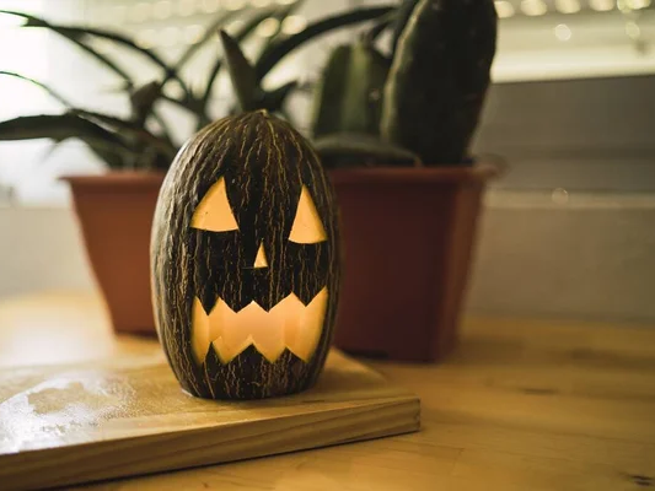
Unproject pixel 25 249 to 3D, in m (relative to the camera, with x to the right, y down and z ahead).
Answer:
(-0.48, 0.01, 1.05)

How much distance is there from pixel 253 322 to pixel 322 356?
6cm

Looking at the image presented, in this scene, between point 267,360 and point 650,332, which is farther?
point 650,332

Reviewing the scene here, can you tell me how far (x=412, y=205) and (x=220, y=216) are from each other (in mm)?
228

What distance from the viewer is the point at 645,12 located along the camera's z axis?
814mm

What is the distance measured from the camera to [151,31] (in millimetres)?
1022

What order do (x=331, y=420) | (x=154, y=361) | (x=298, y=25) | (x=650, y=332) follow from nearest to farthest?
(x=331, y=420) → (x=154, y=361) → (x=650, y=332) → (x=298, y=25)

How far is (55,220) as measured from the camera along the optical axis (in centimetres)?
103

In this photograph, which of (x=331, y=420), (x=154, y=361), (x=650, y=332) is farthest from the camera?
(x=650, y=332)

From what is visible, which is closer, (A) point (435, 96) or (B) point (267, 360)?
(B) point (267, 360)

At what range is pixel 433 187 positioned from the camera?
60 centimetres

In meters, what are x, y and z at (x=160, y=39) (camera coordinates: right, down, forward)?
(-0.26, -0.31, 1.02)

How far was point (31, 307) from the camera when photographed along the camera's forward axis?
906 millimetres

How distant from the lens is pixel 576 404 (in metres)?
0.52

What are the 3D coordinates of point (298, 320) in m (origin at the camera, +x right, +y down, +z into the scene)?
(-0.02, 0.05, 0.46)

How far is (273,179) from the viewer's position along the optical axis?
44cm

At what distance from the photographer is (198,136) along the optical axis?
1.55ft

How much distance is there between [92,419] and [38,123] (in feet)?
0.85

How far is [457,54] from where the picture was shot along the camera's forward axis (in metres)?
0.56

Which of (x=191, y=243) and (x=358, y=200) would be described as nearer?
(x=191, y=243)

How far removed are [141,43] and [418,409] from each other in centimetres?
79

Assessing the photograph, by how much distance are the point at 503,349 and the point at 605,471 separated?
31 centimetres
